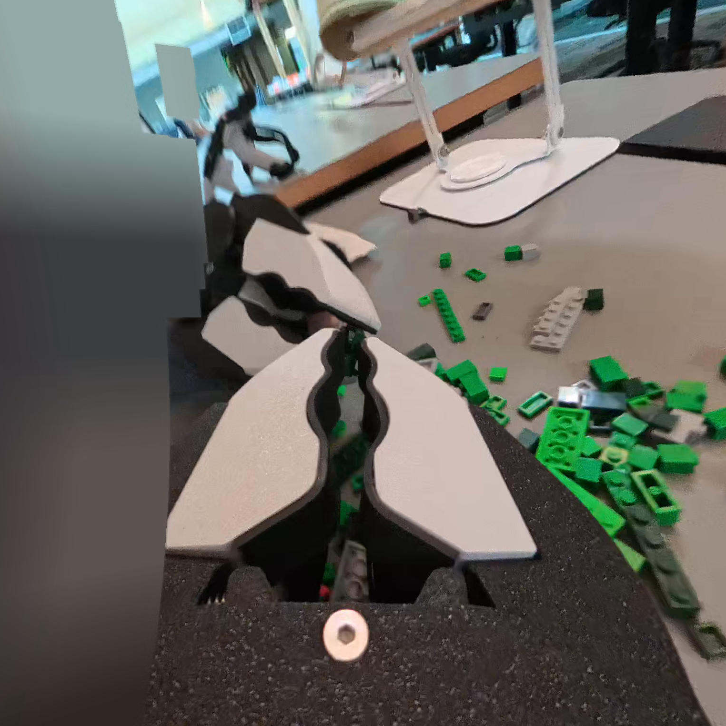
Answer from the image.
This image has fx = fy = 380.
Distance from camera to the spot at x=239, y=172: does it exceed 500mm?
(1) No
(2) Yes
(2)
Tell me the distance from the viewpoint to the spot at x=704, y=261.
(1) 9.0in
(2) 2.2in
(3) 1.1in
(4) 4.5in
(1)
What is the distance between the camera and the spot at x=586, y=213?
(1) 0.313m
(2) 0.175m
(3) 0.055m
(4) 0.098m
(1)
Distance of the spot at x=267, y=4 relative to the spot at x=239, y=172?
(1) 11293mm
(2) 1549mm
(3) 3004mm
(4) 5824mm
(4)
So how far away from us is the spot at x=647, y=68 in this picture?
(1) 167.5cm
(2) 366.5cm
(1)
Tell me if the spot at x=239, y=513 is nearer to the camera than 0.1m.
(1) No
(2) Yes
(2)
